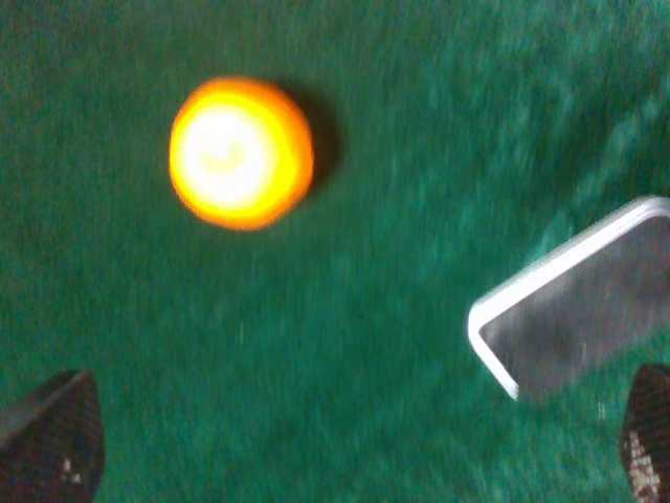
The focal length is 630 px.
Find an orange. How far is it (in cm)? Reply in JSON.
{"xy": [241, 141], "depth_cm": 31.8}
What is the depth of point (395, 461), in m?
0.398
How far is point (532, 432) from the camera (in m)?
0.385
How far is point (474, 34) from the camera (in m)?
0.357
